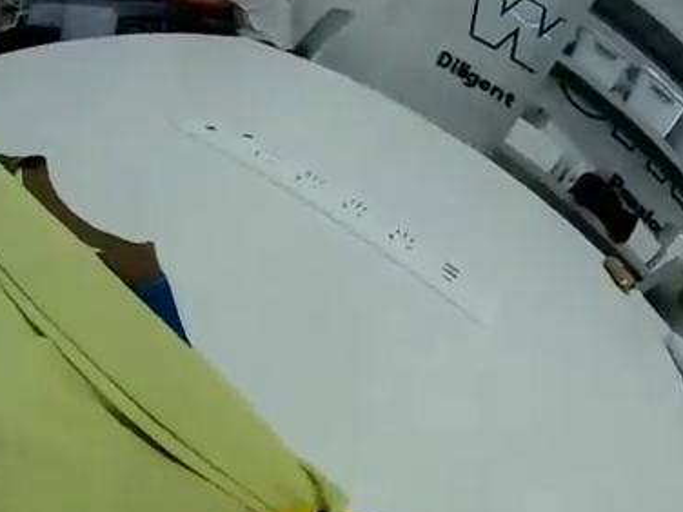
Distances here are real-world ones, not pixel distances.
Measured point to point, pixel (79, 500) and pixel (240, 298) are 4.4 inches apart.
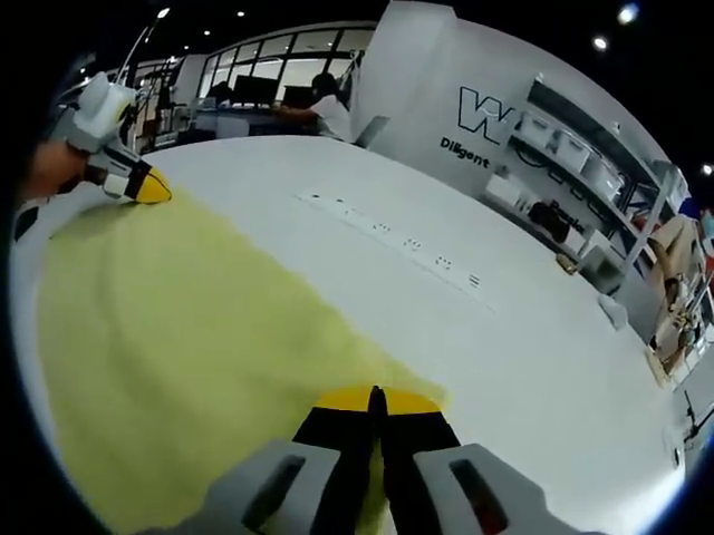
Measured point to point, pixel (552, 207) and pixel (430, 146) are 55.2 inches apart.
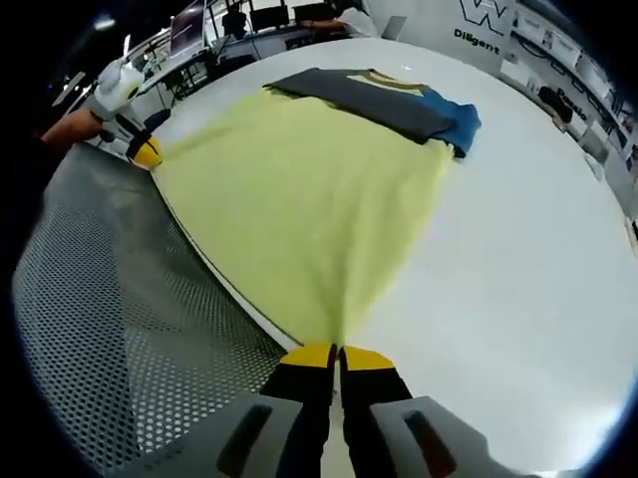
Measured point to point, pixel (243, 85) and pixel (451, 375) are 23.1 inches apart.
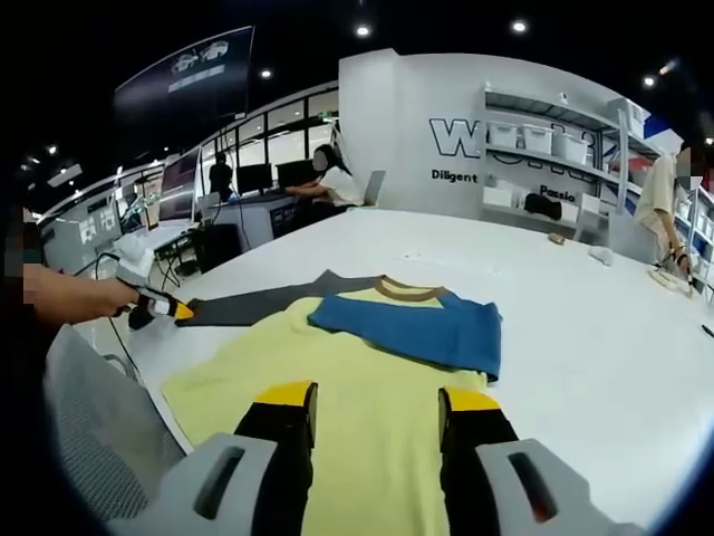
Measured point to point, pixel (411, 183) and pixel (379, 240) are 85.3 inches apart.
